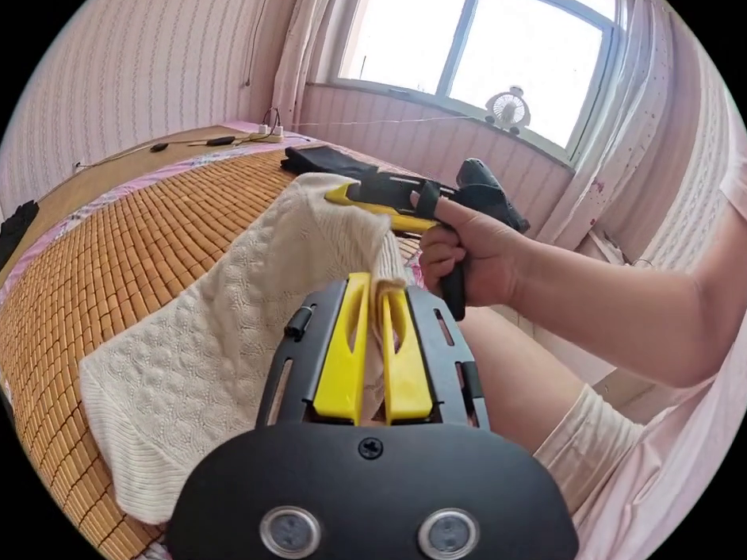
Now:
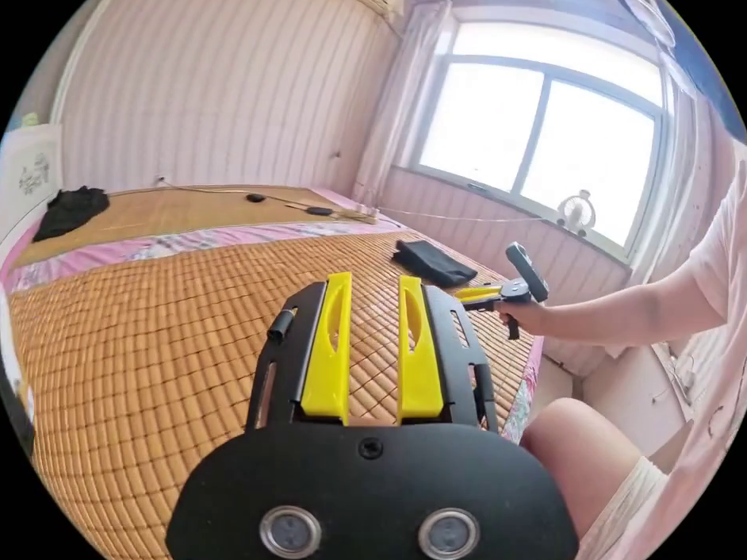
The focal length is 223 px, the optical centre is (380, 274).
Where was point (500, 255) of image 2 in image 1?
[430, 158]
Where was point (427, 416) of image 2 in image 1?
on the gripper
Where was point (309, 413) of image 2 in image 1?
on the gripper
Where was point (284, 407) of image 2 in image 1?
on the gripper
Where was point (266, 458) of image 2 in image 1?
on the gripper
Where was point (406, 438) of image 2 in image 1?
on the gripper
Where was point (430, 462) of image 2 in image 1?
on the gripper
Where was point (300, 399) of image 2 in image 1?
on the gripper
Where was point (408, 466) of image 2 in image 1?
on the gripper
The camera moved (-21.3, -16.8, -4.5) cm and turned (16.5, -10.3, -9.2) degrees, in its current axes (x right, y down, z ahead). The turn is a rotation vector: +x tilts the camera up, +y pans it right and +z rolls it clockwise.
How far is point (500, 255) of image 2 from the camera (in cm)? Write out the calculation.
Same point in image 1: (430, 158)
Lens distortion: too large to triangulate
Depth ~ 169.8 cm
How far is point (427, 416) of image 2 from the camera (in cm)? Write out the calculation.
Same point in image 1: it moves with the camera, so can't triangulate
Depth ~ 6.0 cm
